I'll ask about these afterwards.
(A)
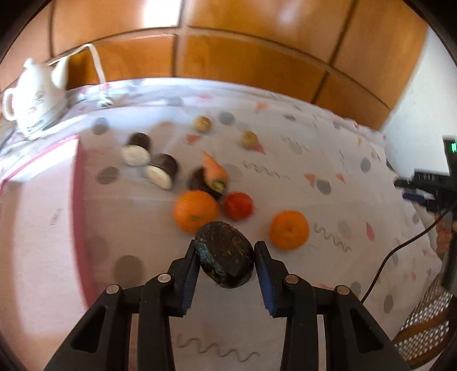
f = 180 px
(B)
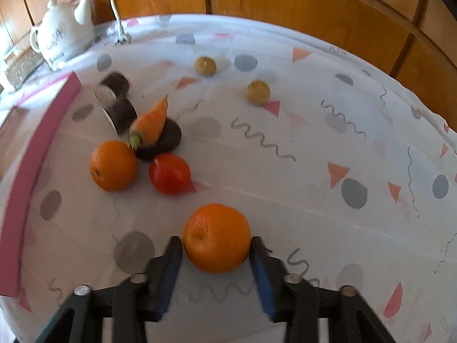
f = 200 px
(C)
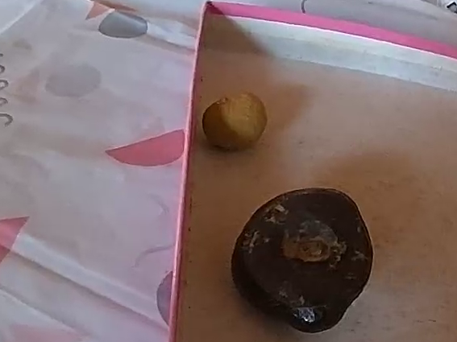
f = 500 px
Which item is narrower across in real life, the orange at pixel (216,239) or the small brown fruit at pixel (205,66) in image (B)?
the small brown fruit
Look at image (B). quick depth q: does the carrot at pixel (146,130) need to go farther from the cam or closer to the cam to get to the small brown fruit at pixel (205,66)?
farther
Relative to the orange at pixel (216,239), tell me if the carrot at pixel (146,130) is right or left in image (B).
left
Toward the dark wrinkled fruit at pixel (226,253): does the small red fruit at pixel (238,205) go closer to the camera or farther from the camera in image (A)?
closer
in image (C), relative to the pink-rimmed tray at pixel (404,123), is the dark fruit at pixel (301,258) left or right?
left
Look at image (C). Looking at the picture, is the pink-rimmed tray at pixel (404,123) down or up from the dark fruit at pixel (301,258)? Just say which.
up
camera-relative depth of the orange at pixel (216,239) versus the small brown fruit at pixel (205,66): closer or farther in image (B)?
closer
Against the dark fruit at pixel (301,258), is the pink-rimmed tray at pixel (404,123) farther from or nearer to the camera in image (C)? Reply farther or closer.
farther
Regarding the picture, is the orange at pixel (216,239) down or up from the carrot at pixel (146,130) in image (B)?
down
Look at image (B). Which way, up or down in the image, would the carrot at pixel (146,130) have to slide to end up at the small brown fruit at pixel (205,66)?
up
